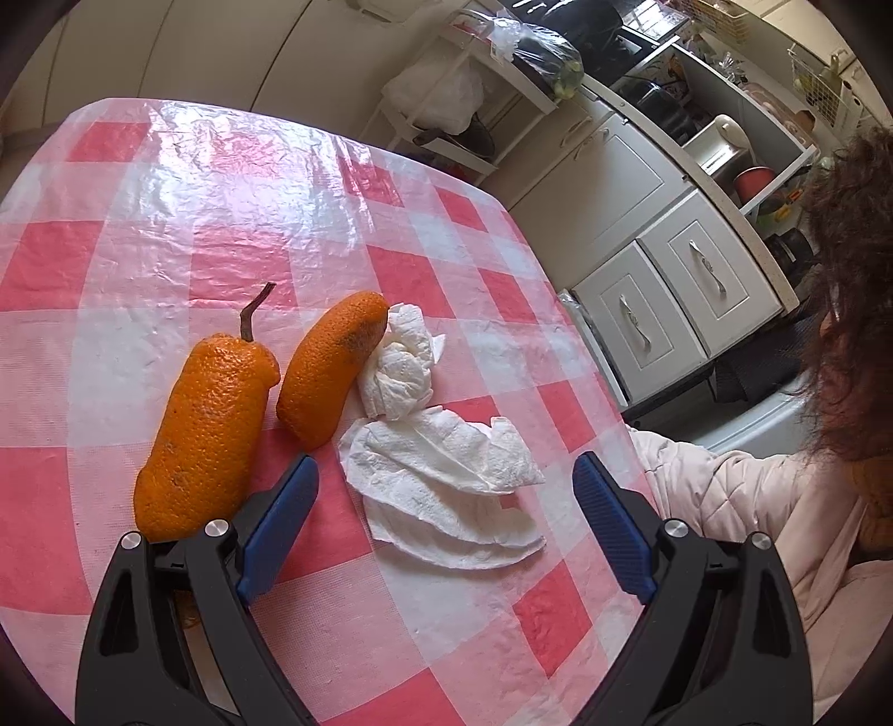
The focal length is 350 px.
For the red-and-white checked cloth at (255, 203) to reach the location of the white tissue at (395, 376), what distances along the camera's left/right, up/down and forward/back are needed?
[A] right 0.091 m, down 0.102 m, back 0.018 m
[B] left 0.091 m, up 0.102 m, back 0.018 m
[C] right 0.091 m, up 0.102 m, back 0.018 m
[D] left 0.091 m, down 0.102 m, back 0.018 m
A
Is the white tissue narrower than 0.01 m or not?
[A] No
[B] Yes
A
